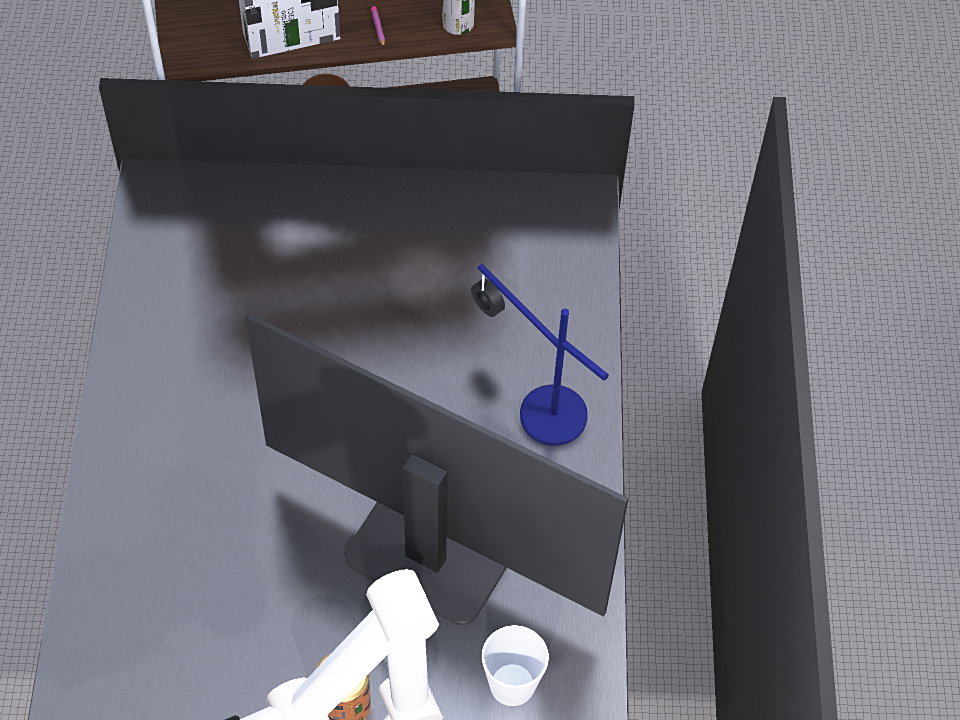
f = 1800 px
Is the separation between the surface at (x=480, y=301) and the camera under 4 feet? Return a boolean.
false
Need the farther of the surface at (x=663, y=121) and the monitor at (x=436, y=482) from the camera.
the surface at (x=663, y=121)
I'd like the distance from the camera to the surface at (x=465, y=593). I need it in feet.
approximately 8.6 feet
How far is the cup at (x=514, y=663) from where the picture was taken? I need it in feet.
approximately 8.4 feet
Please report the distance between the lens and the surface at (x=530, y=563). I need it in feet.
approximately 8.2 feet
What's the range from the camera to the surface at (x=562, y=579)? I need it in feet.
approximately 8.2 feet
How far away from the viewer does the surface at (x=335, y=348) sit? I need it in feet.
approximately 9.3 feet
depth from camera for the surface at (x=386, y=537)
I need it in feet.
approximately 8.7 feet
